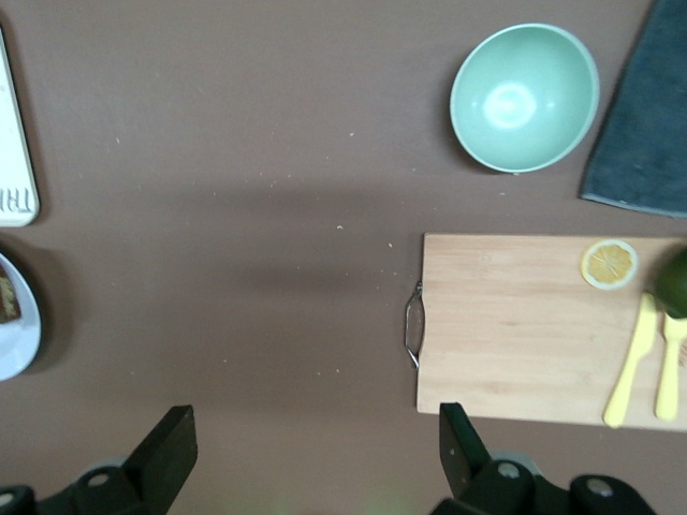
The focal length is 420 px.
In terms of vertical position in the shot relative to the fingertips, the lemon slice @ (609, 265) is further up.
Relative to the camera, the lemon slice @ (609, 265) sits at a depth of 462mm.
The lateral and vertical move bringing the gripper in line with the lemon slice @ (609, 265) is 309mm to the right and 18mm up.
